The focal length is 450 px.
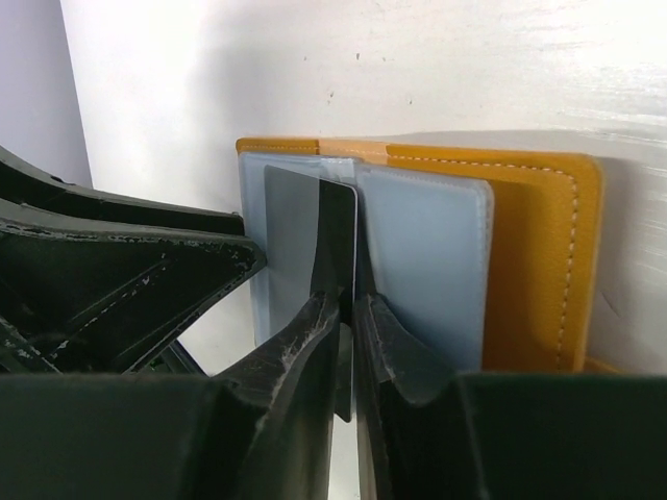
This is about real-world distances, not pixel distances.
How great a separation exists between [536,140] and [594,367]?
0.051 metres

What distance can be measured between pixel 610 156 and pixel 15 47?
59.4cm

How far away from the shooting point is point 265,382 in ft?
0.244

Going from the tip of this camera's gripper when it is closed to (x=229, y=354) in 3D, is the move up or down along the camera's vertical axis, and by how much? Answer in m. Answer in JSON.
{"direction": "down", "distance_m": 0.048}

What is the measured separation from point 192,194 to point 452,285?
20.5cm

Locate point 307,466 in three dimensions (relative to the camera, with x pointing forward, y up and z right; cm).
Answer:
(7.9, -3.8, -0.4)

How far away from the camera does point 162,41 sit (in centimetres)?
26.3

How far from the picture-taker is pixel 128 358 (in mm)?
172

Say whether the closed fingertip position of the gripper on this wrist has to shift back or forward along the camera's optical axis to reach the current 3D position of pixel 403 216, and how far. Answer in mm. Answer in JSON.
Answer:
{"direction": "back", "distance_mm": 28}

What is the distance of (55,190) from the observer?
18.1 cm

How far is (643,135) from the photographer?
0.080 metres

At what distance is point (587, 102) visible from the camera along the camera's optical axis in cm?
8.7

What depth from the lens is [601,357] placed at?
0.310ft

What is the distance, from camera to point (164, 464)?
3.0 cm

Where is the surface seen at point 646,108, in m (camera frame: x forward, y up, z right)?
(0.079, 0.026, 0.057)

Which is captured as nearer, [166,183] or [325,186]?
[325,186]

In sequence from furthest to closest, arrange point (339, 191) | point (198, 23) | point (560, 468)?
1. point (198, 23)
2. point (339, 191)
3. point (560, 468)

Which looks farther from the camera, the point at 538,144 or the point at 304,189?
the point at 304,189

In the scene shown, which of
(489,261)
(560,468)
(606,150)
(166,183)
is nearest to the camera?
(560,468)

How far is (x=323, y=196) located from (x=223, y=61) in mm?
103

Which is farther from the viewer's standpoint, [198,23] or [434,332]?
[198,23]

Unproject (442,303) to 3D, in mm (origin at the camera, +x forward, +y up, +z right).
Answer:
(115, -14, 28)

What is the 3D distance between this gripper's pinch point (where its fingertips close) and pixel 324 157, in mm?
49

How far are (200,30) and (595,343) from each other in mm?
216

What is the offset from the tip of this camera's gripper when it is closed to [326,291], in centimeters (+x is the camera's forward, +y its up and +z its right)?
(0.4, 0.4, -0.7)

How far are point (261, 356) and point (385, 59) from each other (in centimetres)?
9.0

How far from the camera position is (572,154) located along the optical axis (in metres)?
0.088
